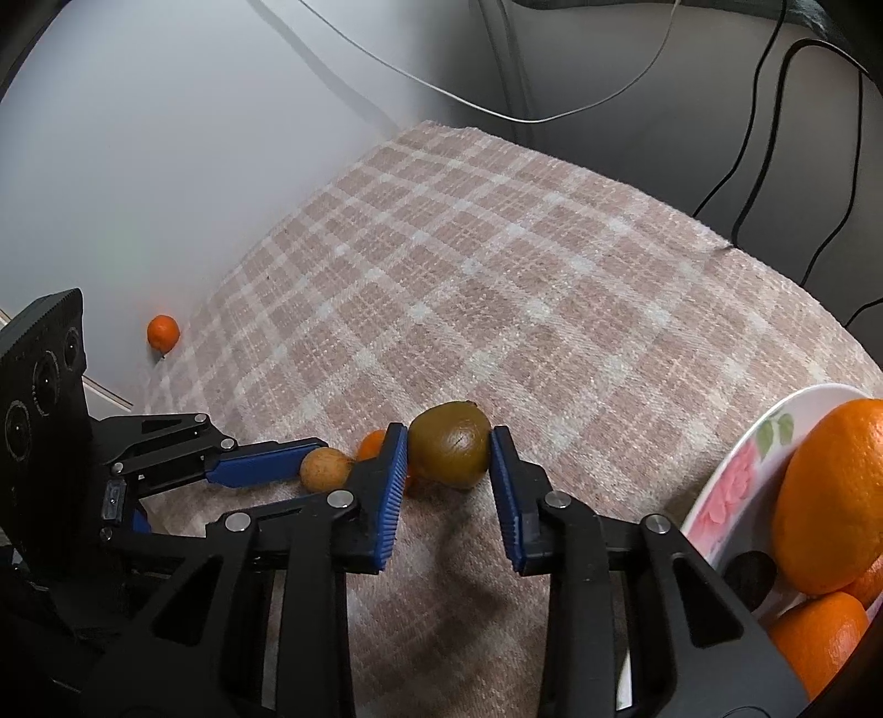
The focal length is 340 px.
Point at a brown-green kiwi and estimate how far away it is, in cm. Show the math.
Location: (450, 445)
Opposite edges: (447, 486), (451, 401)
Span in the image = sqrt((451 - 447)^2 + (486 - 401)^2) = 85 px
Real span ≈ 3.1 cm
Depth = focal length * real span / span in the image = 340 * 3.1 / 85 = 12.4 cm
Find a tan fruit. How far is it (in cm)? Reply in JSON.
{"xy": [323, 470], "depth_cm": 12.8}
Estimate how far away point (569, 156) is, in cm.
36.3
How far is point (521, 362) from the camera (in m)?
0.152
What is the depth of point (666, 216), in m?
0.166
